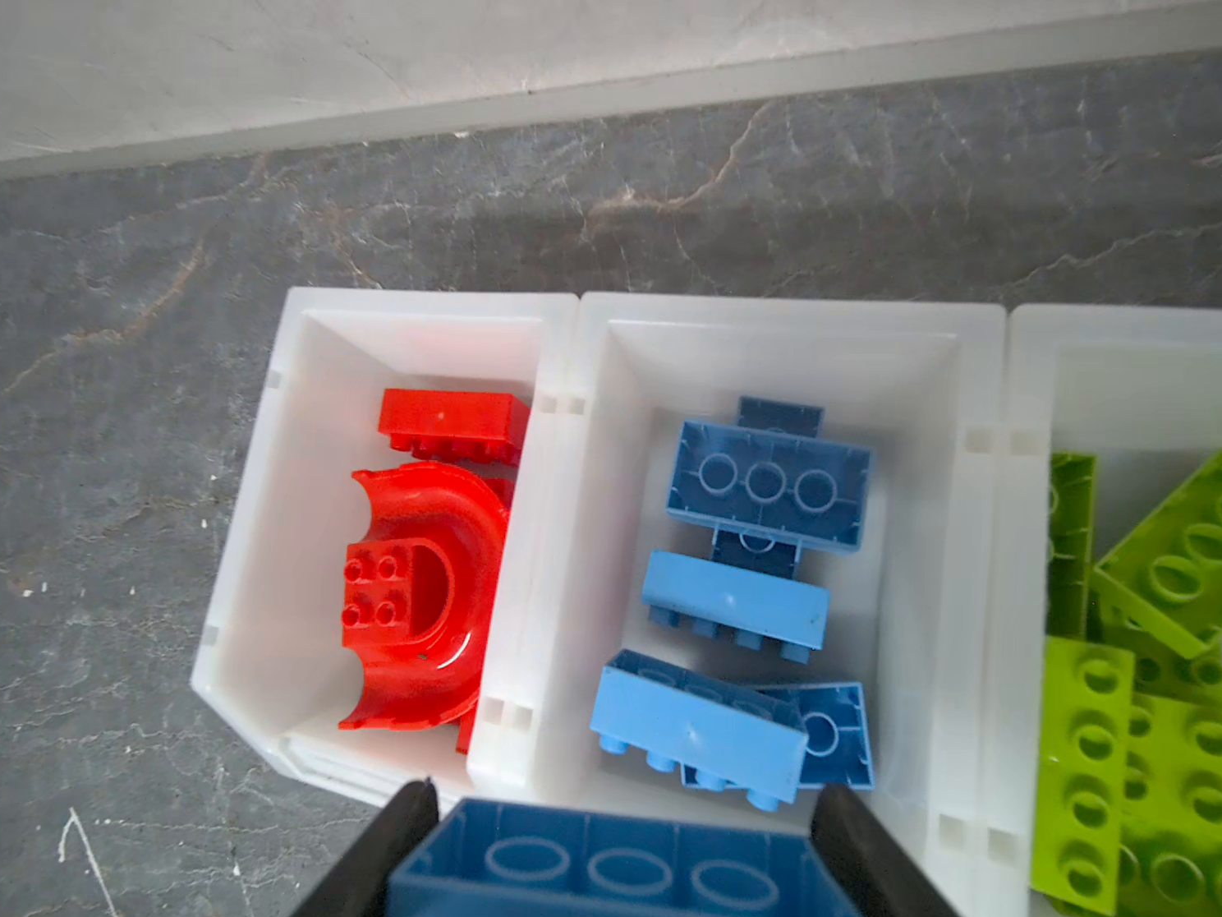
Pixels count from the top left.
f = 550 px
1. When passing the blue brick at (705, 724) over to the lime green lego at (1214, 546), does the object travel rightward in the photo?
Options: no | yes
yes
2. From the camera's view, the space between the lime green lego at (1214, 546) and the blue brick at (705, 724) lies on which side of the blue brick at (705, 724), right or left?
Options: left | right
right
